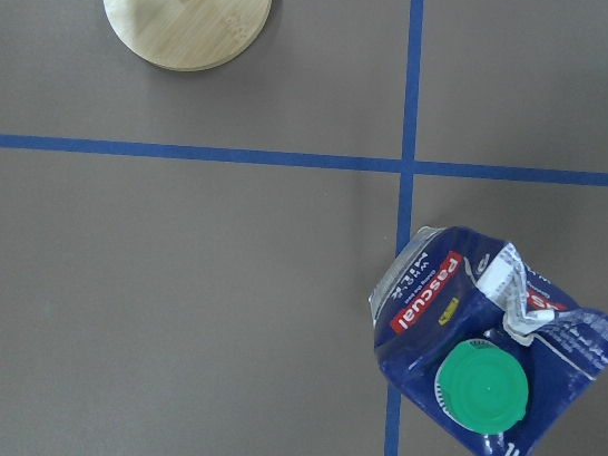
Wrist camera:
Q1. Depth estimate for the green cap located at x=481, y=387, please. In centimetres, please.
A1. 18.4

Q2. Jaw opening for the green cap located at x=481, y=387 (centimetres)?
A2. 3.4

